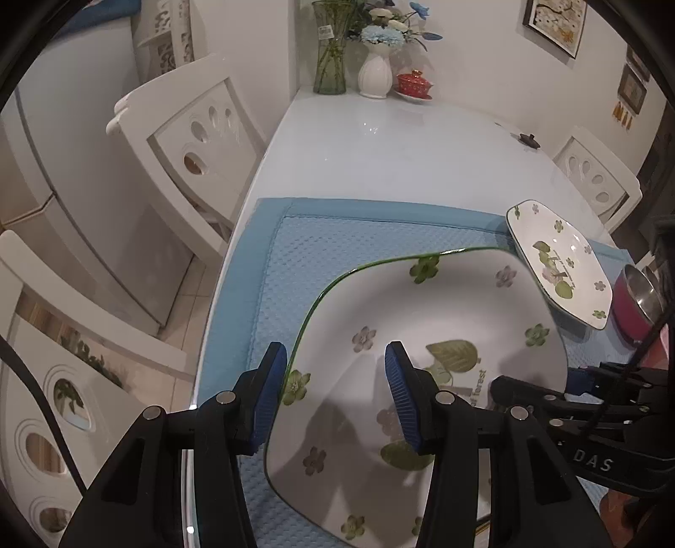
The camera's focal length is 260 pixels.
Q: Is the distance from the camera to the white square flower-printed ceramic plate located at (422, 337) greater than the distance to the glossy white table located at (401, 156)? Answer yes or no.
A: No.
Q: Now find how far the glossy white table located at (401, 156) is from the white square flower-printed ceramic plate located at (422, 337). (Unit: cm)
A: My estimate is 30.1 centimeters.
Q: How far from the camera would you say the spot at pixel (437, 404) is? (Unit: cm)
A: The camera is 6.9 centimeters from the spot at pixel (437, 404).
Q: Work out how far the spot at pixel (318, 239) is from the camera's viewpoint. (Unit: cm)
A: Somewhere near 22.0 centimeters.
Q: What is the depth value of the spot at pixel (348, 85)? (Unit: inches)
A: The spot at pixel (348, 85) sits about 21.5 inches away.
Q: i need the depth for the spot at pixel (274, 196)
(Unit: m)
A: It's roughly 0.266 meters from the lens.
